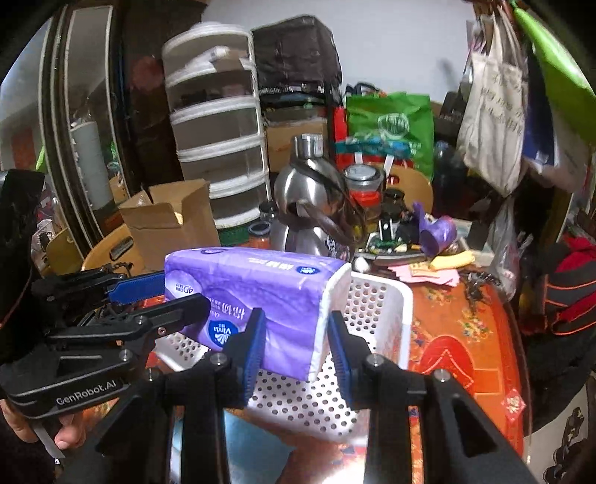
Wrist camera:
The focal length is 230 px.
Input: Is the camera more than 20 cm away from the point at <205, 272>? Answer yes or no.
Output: no
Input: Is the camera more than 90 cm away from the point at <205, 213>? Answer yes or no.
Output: no
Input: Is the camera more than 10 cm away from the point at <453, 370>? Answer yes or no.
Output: yes
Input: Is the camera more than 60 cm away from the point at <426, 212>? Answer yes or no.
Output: yes
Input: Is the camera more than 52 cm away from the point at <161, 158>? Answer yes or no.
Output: yes
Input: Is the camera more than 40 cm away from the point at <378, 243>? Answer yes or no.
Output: yes
